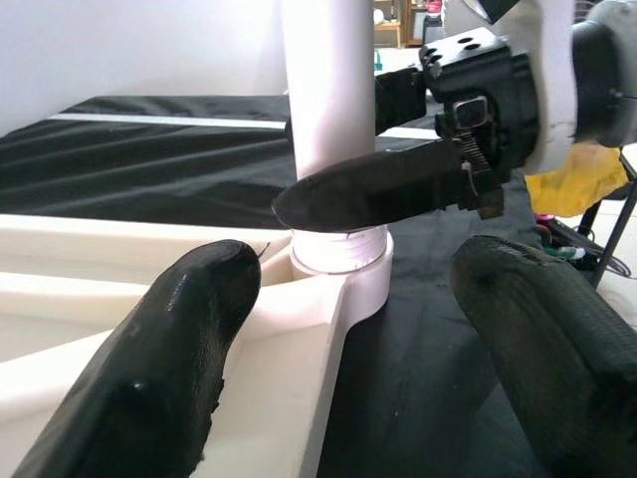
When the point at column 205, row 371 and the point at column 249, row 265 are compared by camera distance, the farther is the point at column 249, row 265.
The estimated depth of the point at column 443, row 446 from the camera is 7 inches.
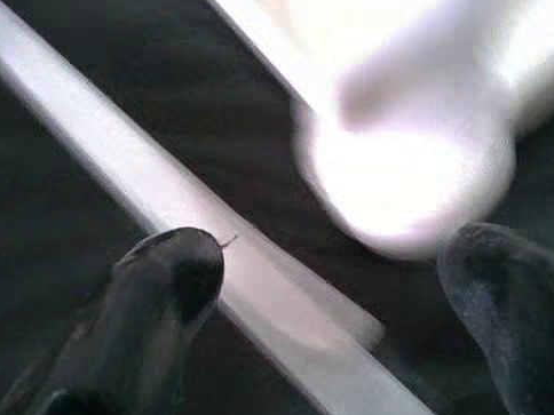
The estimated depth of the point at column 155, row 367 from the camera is 3 inches.
